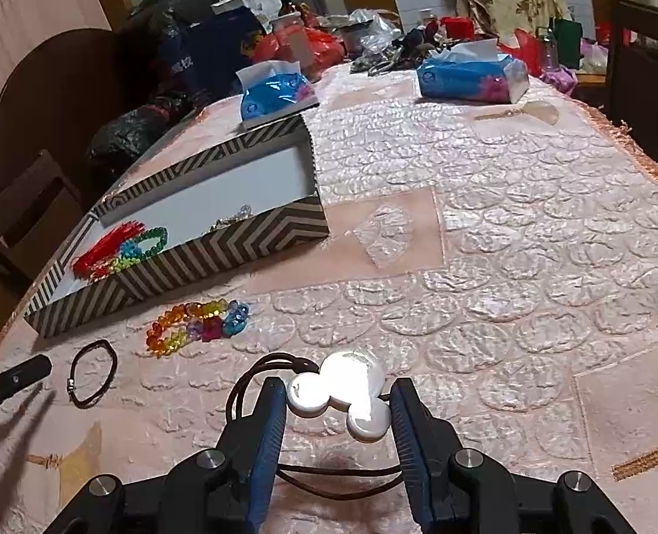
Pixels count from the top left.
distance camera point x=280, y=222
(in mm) about 262 millimetres
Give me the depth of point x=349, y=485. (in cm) about 13.6 centimetres
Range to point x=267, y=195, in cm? about 36.0 centimetres
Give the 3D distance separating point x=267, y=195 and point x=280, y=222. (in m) about 0.109 metres
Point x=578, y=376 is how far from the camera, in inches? about 5.4 inches
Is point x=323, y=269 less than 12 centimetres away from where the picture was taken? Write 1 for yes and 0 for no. 0
